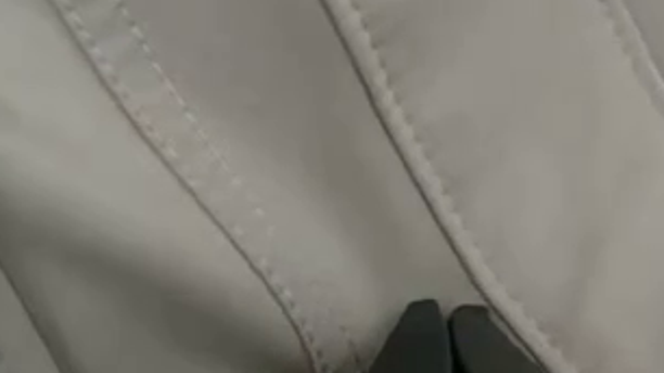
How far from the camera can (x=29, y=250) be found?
0.101 metres

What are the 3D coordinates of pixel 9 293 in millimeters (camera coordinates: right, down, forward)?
(-45, 15, 101)

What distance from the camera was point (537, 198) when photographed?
125 millimetres

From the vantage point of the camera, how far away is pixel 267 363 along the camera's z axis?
0.352 feet

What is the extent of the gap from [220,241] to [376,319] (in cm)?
2.8

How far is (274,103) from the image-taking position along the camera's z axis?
4.59 inches

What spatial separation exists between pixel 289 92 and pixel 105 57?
29 mm

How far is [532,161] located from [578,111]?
0.014 meters

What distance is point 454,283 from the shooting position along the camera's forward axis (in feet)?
0.391

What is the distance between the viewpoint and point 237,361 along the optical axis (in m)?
0.107

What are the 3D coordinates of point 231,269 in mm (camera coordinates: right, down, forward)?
(-15, 13, 106)

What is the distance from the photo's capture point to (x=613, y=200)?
128 millimetres

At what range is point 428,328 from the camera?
0.302 ft

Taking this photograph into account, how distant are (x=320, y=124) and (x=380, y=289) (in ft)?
0.095

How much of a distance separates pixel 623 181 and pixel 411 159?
43mm

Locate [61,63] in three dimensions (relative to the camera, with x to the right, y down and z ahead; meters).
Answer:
(-0.040, -0.018, 0.108)

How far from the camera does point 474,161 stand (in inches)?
4.83

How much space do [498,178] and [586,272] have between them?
24mm
